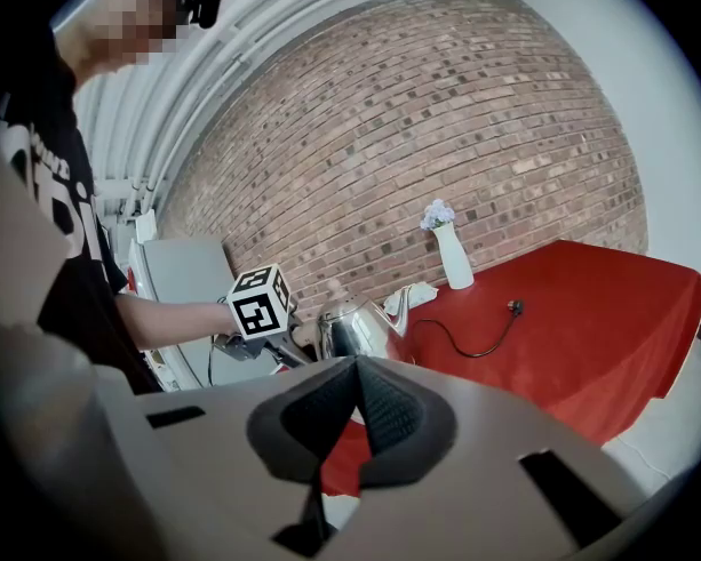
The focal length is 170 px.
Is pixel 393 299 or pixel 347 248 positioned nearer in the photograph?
pixel 393 299

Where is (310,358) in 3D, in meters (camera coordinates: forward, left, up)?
(0.287, 0.070, -0.137)

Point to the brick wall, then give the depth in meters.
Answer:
(446,122), 0.488 meters

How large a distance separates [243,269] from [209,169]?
0.858m

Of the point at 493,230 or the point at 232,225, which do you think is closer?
the point at 493,230

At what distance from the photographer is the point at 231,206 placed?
0.973m

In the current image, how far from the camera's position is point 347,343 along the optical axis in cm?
24.5

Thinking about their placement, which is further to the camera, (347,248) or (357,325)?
(347,248)

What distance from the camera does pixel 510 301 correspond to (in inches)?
14.07

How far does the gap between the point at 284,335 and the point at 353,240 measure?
0.589 m

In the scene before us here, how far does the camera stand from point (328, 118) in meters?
0.632

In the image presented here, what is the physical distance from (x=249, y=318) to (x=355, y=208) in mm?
652

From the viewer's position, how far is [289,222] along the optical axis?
85.6 cm

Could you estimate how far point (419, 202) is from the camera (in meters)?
0.631

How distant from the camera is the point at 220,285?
0.941m

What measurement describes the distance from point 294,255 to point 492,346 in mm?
897

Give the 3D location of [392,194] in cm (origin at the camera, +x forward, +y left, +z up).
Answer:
(65.7, -17.5, 35.6)

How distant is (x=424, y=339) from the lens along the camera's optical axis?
406 millimetres
